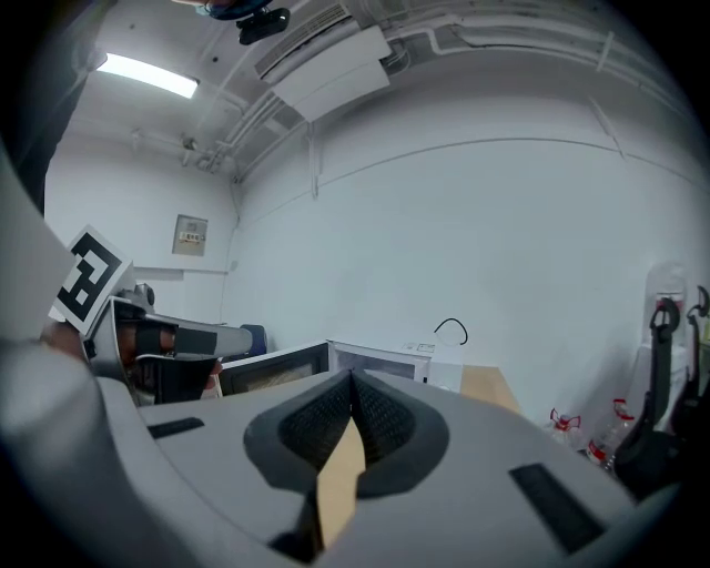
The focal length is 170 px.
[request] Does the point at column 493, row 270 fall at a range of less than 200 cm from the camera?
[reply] Yes.
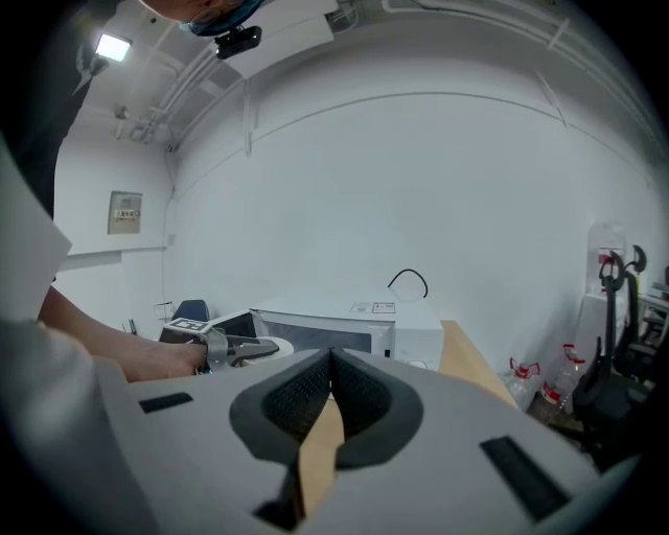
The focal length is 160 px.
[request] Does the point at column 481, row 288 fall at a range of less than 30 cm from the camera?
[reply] No.
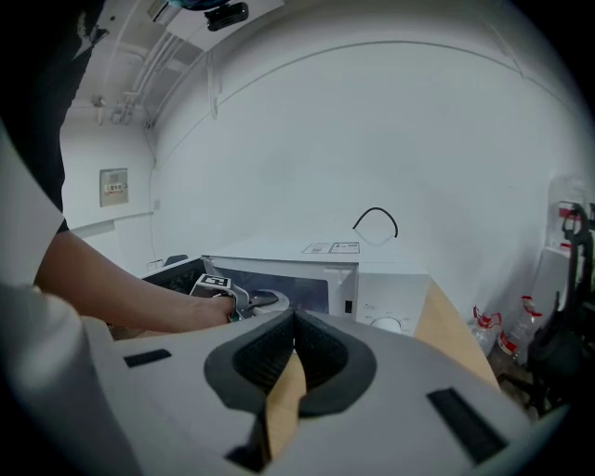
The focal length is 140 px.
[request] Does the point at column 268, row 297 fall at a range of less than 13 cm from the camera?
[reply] No.
